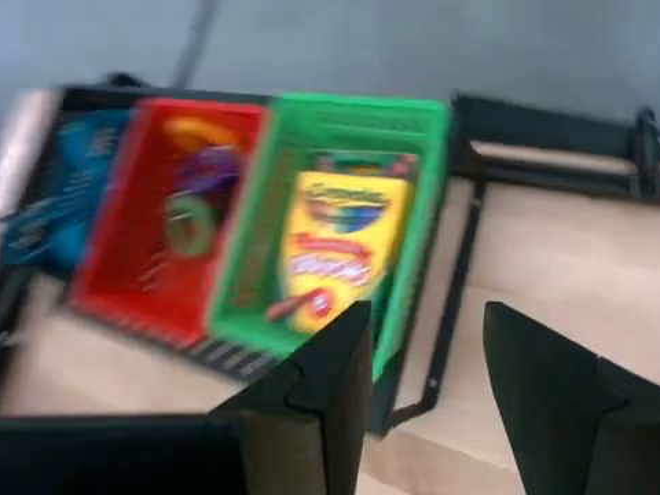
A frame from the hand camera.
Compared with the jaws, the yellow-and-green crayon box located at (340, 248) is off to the left.
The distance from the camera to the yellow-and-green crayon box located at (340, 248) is 29 centimeters.
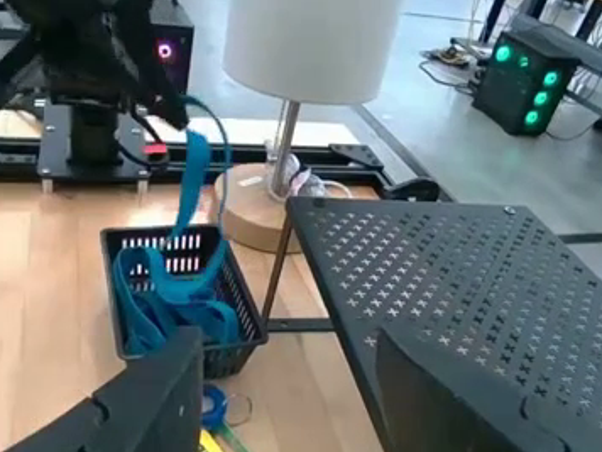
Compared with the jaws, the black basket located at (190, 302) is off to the left.
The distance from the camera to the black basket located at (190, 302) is 45 centimeters.
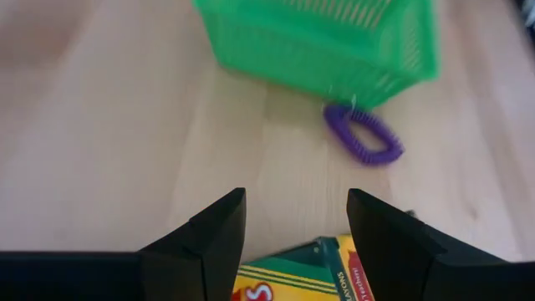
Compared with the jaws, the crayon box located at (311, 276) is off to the right.
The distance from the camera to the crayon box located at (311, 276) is 14 centimeters.
